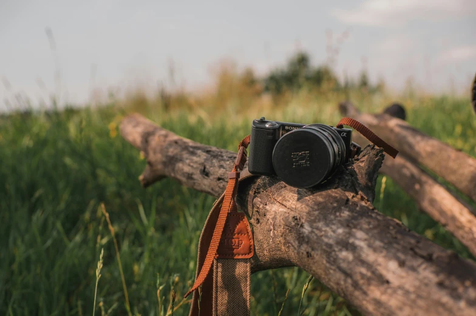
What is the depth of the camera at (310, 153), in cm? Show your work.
Edge pixels: (249, 140), (360, 151)
Real size ≈ 10.2 cm
Size in pixels = √((360 - 249)² + (151 - 140)²) = 112 px
Focal length ≈ 550 px
Distance from the camera = focal length · real size / size in pixels = 550 · 10.2 / 112 = 50.1 cm
